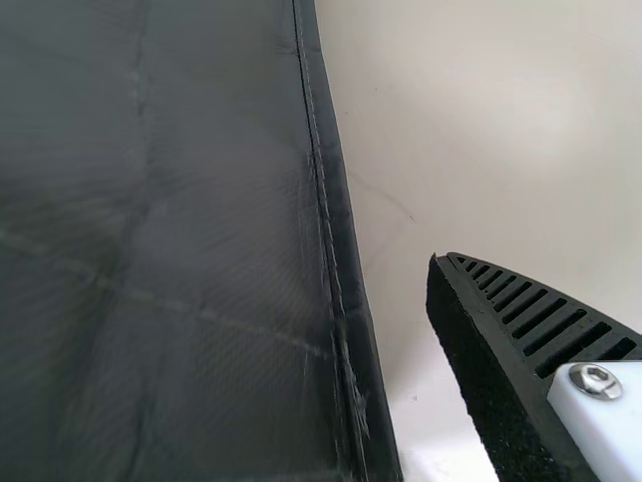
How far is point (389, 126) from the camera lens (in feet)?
0.61

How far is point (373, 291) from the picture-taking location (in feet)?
0.56

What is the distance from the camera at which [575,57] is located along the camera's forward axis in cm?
16.0

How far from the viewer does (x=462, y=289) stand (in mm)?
94

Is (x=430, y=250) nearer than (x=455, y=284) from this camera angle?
No

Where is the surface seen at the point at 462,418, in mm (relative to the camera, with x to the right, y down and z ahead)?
(53, 67, 147)

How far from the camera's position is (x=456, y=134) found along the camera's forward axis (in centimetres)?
17.2

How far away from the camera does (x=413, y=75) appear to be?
187 millimetres

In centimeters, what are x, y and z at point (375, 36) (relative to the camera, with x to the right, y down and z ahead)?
(2.8, -10.4, 20.0)

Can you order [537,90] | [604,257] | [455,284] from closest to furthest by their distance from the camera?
1. [455,284]
2. [604,257]
3. [537,90]

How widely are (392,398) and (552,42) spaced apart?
0.534 ft

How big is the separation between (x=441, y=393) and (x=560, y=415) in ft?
0.32

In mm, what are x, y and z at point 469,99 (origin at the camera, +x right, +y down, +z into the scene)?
(66, -62, 173)

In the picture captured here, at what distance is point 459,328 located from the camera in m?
0.09

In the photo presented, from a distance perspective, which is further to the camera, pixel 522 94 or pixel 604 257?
pixel 522 94

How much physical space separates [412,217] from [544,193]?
0.05 metres

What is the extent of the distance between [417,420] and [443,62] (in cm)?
15.7

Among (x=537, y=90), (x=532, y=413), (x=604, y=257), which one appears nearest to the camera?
(x=532, y=413)

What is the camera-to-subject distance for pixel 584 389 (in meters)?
0.06

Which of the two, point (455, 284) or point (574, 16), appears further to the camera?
point (574, 16)

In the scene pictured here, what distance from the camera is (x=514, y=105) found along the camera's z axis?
0.17m

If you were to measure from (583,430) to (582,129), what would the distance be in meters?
0.14

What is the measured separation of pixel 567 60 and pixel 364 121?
0.287 feet
